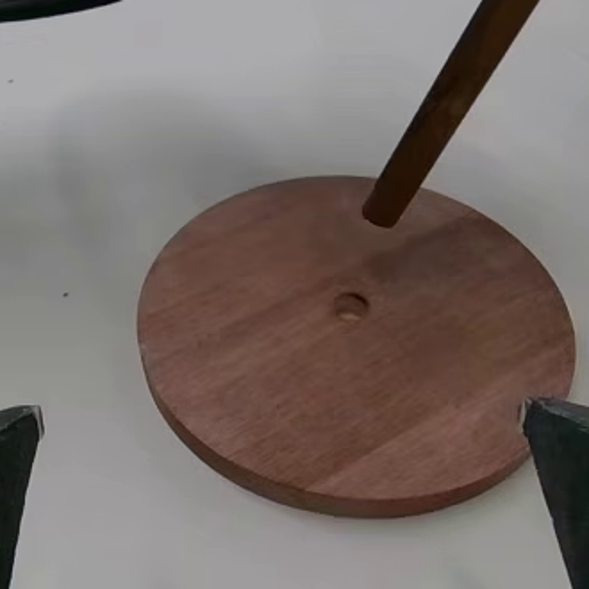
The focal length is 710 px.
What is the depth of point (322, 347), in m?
0.220
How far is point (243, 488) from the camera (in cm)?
20.5
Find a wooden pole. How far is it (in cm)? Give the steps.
Location: (456, 99)
Edges: (448, 61), (484, 84)
Apparent size = sqrt((484 - 448)^2 + (84 - 61)^2) = 43 px
Real size ≈ 1.1 cm
Depth = focal length * real size / apparent size = 710 * 1.1 / 43 = 18.2 cm
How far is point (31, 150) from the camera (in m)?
0.314
